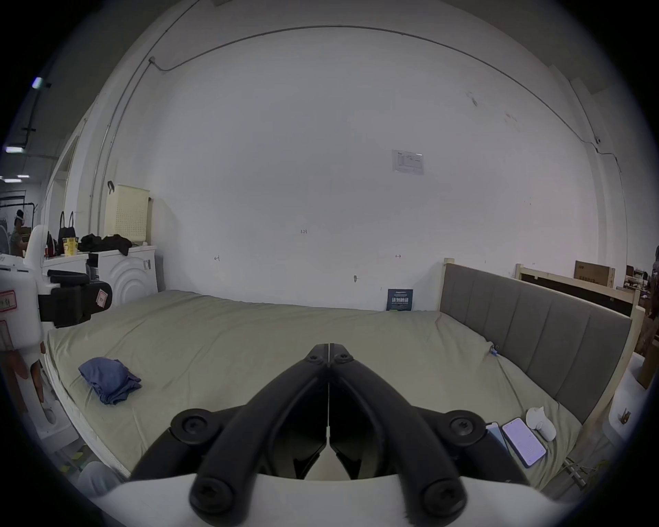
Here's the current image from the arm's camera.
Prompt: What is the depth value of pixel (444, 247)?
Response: 119.7cm.

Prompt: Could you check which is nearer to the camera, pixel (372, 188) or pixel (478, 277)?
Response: Pixel (478, 277).

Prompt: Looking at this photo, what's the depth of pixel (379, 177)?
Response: 117.4cm.

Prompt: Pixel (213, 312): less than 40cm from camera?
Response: Nope.

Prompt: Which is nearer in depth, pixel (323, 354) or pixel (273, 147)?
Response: Pixel (323, 354).

